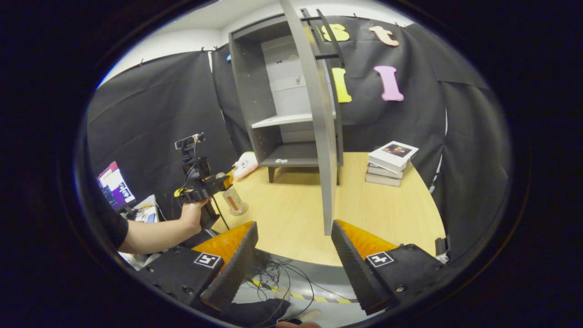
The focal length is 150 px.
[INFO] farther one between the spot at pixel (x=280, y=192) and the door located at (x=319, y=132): spot at pixel (x=280, y=192)
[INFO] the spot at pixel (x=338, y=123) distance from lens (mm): 452
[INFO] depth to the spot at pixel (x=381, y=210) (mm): 410
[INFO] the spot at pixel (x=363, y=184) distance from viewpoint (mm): 547
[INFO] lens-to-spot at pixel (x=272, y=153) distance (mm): 662
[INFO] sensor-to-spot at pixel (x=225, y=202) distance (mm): 612
